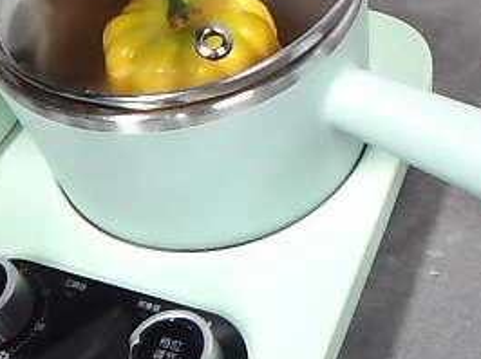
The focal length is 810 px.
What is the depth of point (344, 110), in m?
0.312
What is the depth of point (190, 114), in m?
0.281
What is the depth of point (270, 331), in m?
0.319
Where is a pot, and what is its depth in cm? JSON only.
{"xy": [208, 166], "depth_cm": 30.3}
